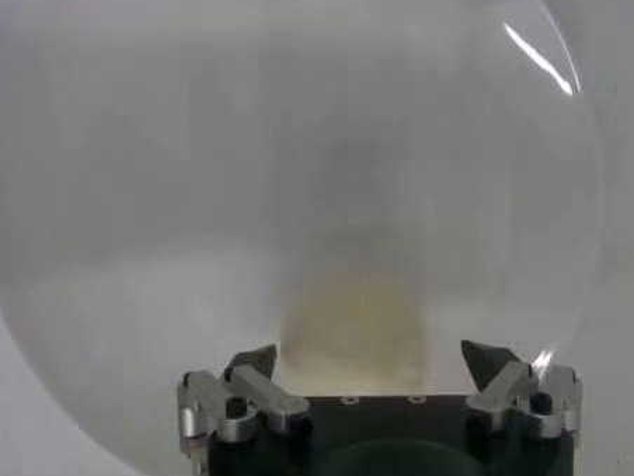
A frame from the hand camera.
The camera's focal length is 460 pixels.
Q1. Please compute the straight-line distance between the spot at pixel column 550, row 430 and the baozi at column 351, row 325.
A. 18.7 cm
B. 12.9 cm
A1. B

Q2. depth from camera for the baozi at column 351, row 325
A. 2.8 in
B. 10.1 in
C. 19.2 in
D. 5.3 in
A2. B

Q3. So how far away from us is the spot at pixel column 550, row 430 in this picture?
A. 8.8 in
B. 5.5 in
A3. B

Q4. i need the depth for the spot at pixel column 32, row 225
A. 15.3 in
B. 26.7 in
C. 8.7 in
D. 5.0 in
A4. C

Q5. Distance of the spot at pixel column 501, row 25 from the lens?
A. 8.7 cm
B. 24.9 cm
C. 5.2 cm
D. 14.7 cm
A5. B

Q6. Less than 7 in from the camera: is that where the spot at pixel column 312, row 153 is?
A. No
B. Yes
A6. A

